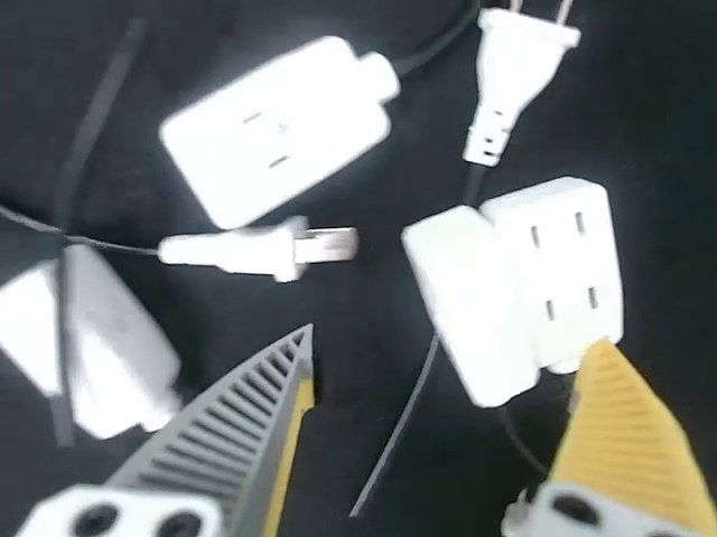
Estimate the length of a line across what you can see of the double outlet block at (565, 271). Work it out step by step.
Actual size ≈ 2.7 cm
Endpoints: (522, 289), (616, 252)
Size in the image = √((616 - 522)² + (289 - 252)²) = 101 px
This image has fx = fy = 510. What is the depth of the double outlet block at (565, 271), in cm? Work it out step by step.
Depth = focal length · actual size / size in the image = 510 · 2.7 / 101 = 13.6 cm
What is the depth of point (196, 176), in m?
0.12
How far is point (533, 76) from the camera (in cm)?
13.1
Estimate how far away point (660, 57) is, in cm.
14.0
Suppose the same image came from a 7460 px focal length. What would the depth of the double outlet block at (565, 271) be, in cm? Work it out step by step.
Depth = focal length · actual size / size in the image = 7460 · 2.7 / 101 = 199.4 cm
